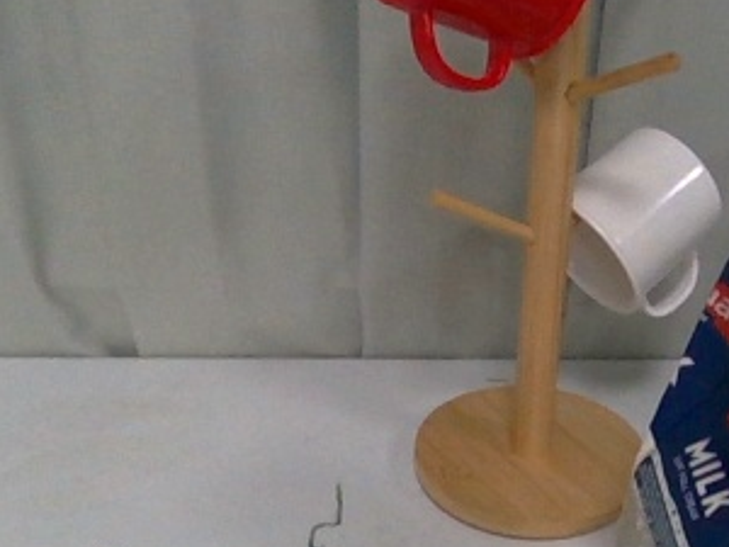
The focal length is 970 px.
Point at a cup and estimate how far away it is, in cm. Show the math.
Position in the image: (647, 200)
Edges: (611, 307), (668, 134)
Size in the image = sqrt((668 - 611)^2 + (307 - 134)^2) = 182 px
Real size: about 8.8 cm
Distance from the camera = focal length * real size / size in the image = 970 * 8.8 / 182 = 46.9 cm
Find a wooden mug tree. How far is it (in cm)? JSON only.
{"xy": [528, 460], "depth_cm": 51.0}
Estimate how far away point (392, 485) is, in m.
0.515
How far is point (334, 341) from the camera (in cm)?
60.7
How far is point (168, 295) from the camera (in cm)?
57.7
